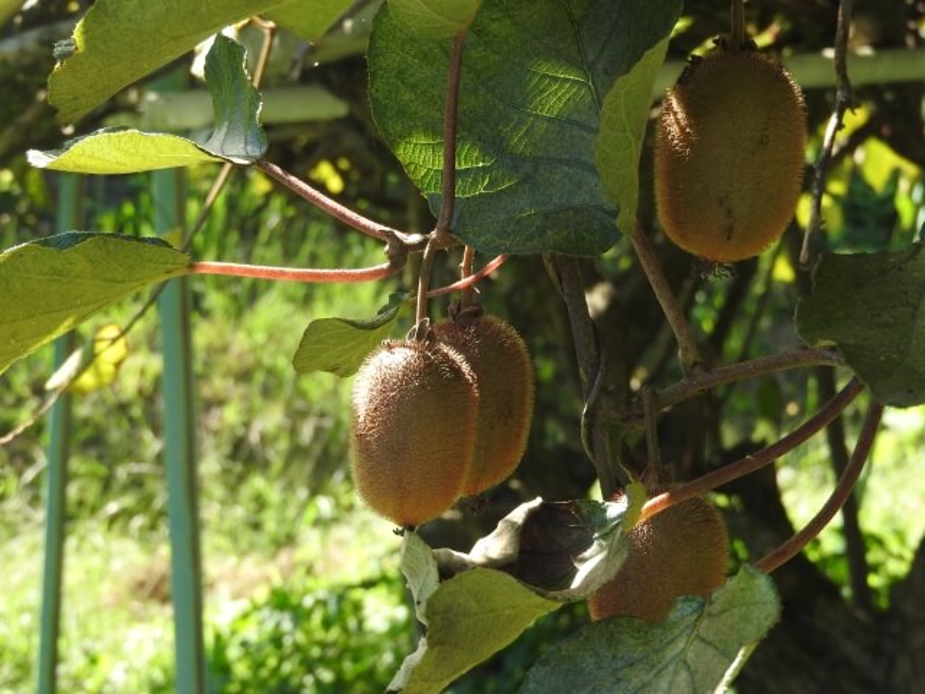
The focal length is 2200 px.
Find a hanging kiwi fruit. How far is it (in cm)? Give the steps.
Pixel: (730, 153)
Edges: (716, 260), (742, 44)
Apparent span = √((742 − 716)² + (260 − 44)²) = 218 px
Physical span ≈ 6.7 cm
Distance from the camera = focal length × physical span ÷ apparent span = 2200 × 6.7 ÷ 218 = 67.6 cm
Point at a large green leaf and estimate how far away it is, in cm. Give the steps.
Pixel: (172, 148)
Edges: (33, 165), (259, 99)
Apparent span = √((259 − 33)² + (165 − 99)²) = 235 px
Physical span ≈ 7.8 cm
Distance from the camera = focal length × physical span ÷ apparent span = 2200 × 7.8 ÷ 235 = 73.0 cm
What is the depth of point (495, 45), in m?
0.683
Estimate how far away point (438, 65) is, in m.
0.686
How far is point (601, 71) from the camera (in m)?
0.680
